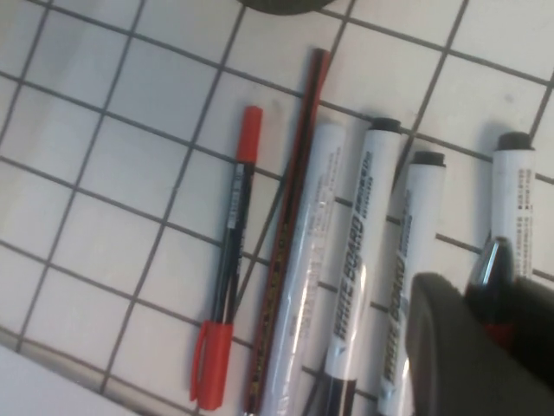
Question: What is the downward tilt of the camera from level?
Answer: 82°.

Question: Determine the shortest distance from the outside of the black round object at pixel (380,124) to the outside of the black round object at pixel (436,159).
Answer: 12 mm.

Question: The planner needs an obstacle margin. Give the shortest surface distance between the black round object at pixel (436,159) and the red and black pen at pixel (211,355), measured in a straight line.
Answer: 68 mm.

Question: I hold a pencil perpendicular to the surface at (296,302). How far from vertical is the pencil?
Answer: 4°.

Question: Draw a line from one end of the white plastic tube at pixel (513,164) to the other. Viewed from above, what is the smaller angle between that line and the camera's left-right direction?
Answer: 89°.

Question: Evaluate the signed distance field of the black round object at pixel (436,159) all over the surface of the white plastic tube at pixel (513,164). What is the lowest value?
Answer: 21 mm.

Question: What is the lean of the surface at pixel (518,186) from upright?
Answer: 85°.

